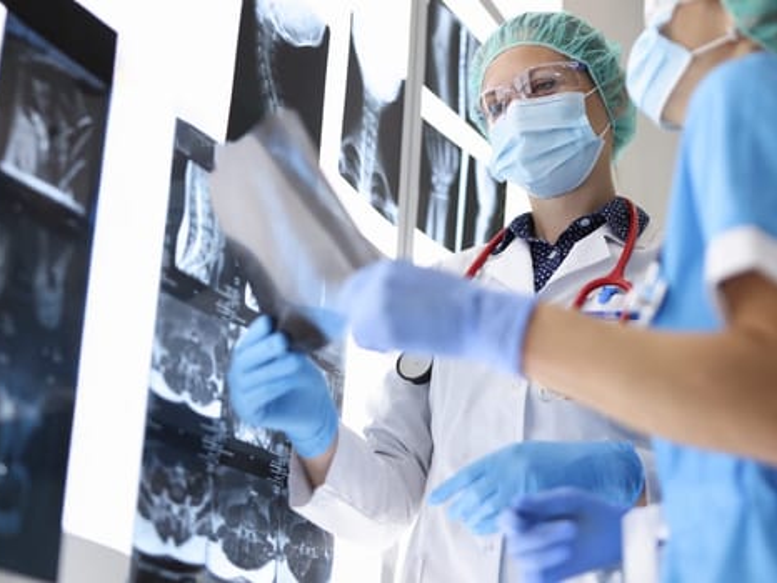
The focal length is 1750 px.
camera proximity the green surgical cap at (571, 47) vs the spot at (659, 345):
The spot at (659, 345).
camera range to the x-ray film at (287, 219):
1.61 meters.
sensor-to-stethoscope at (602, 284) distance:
1.92 meters.
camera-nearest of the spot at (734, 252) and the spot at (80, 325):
The spot at (734, 252).
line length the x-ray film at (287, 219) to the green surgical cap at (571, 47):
0.63 meters.
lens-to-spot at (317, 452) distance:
1.84 meters.
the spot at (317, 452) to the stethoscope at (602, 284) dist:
0.36 meters.
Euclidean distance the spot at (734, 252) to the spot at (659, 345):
0.09 meters.
